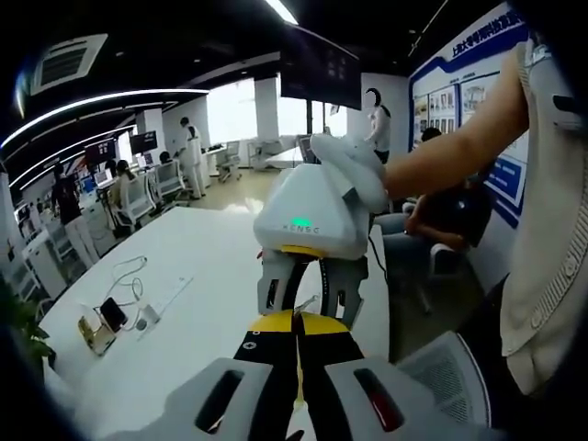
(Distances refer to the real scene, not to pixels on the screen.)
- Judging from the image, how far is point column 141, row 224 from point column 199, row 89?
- About 13.9 feet
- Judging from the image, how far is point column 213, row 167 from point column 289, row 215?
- About 16.5 feet
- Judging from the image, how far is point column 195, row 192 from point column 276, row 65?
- About 11.1 feet
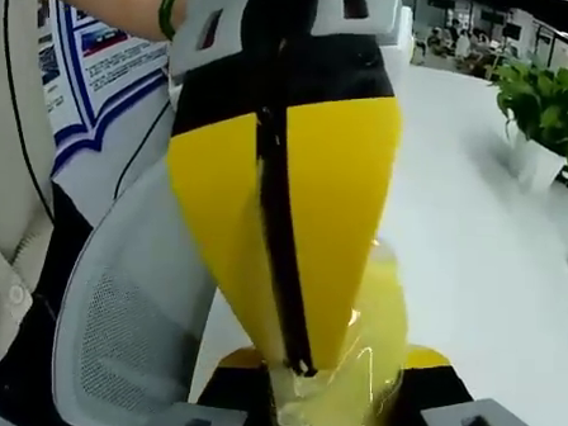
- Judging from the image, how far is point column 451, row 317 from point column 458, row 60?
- About 19.1 feet
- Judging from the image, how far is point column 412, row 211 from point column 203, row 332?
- About 1.4 feet
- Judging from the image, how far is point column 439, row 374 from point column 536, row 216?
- About 2.0 feet
